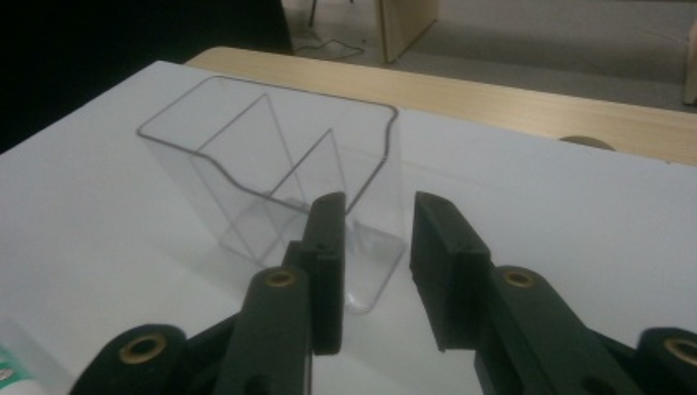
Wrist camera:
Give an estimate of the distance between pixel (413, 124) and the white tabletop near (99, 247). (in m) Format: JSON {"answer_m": 0.277}
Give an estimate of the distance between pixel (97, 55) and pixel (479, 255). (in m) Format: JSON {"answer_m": 0.995}
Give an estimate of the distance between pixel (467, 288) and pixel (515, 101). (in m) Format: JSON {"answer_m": 0.337}
